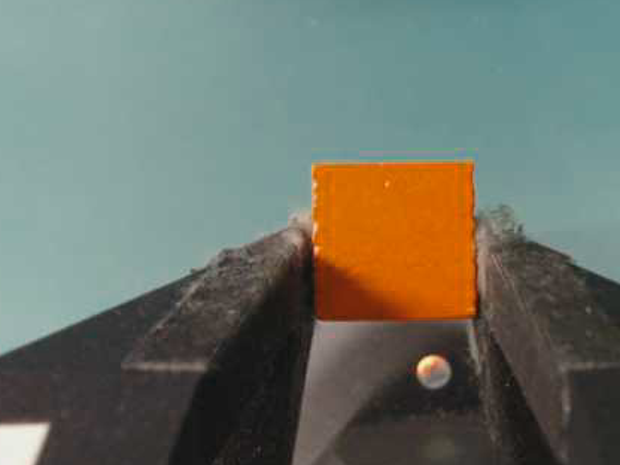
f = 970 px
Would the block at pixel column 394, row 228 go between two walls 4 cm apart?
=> yes
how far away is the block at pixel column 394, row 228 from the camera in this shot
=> approx. 15.0 cm
